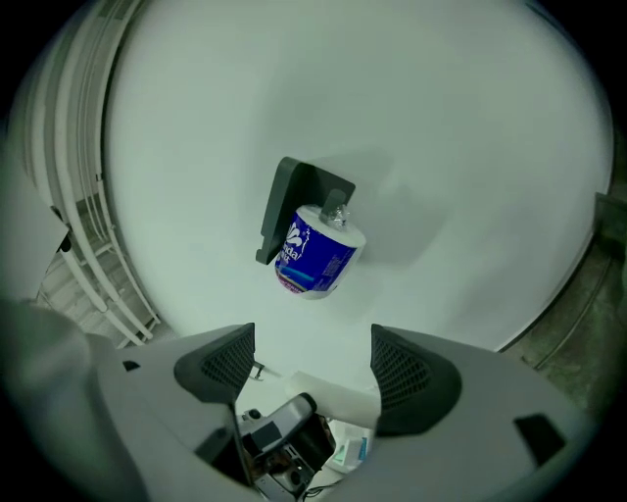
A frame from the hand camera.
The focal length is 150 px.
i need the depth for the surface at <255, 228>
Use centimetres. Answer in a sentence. Along the camera's viewing axis, the surface at <255, 228> is 32 centimetres out.
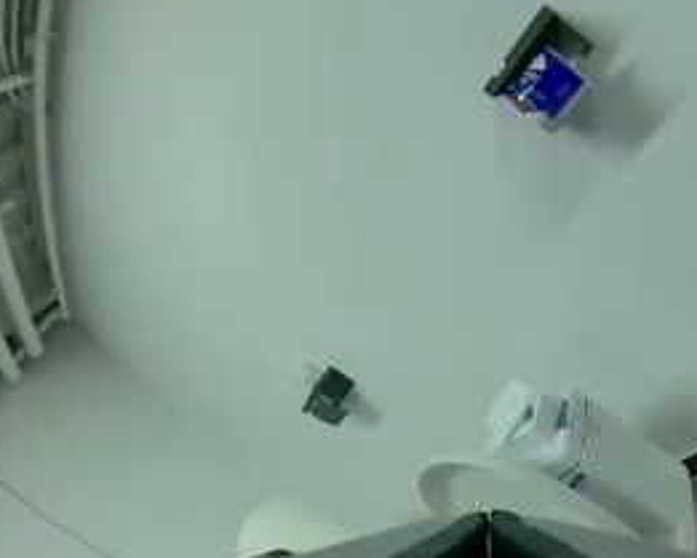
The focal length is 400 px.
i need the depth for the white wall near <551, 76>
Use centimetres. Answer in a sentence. Along the camera's viewing axis, the white wall near <551, 76> is 52 centimetres out.
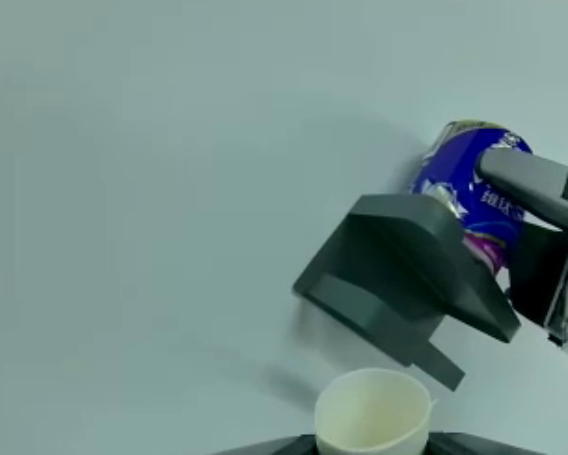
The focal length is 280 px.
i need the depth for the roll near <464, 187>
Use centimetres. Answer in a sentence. Along the camera's viewing axis, the roll near <464, 187> is 16 centimetres out.
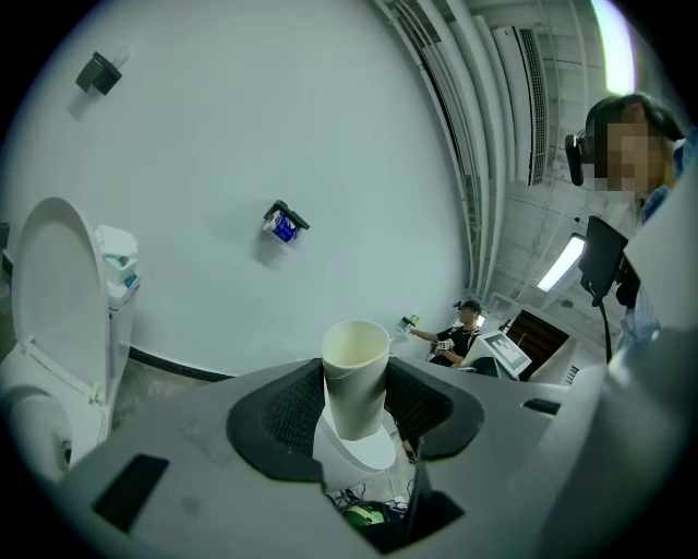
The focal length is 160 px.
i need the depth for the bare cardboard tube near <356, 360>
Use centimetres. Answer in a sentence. Along the camera's viewing axis, the bare cardboard tube near <356, 360> is 10 centimetres out.
